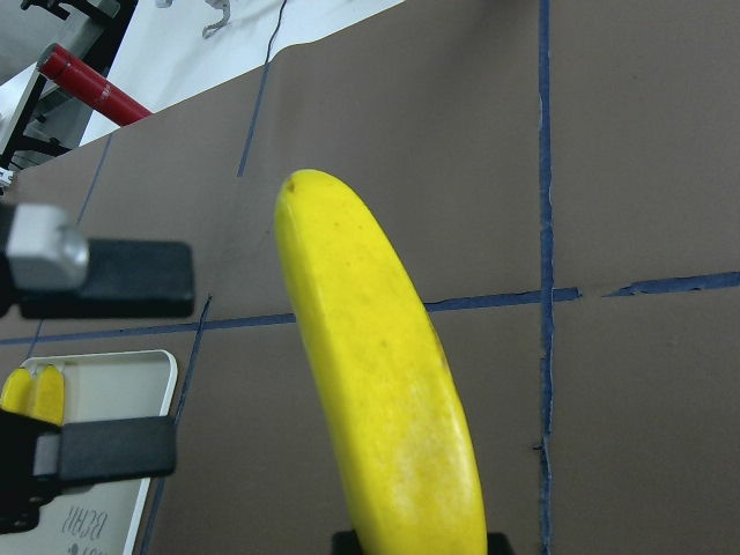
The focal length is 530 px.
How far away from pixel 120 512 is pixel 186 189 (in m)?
0.427

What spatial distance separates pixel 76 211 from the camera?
948mm

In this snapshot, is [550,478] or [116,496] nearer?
[550,478]

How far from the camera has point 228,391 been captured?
56.1 centimetres

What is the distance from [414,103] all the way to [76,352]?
1.915 feet

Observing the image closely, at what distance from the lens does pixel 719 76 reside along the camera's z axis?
401 mm

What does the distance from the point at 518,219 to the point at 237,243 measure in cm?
35.1

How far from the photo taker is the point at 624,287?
1.250 feet

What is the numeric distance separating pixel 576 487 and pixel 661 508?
1.96 inches

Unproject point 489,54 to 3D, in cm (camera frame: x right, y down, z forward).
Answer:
(12.0, -22.4, 54.1)

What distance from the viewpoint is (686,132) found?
399 millimetres

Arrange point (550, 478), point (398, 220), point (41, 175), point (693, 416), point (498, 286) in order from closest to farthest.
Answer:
point (693, 416) → point (550, 478) → point (498, 286) → point (398, 220) → point (41, 175)

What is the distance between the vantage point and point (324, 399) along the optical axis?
13.9 centimetres

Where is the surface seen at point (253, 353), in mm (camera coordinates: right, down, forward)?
(-124, 82, 563)

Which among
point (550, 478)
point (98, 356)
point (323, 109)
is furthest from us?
point (98, 356)

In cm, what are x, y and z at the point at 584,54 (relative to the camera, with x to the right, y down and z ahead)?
(19.0, -19.7, 47.7)

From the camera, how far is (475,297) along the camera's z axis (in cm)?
44.3

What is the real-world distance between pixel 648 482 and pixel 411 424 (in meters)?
0.271

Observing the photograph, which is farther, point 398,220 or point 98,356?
point 98,356

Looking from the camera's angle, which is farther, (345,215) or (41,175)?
(41,175)

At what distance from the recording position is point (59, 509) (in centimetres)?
63.9

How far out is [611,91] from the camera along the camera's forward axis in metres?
0.447

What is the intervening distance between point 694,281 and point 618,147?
127 millimetres
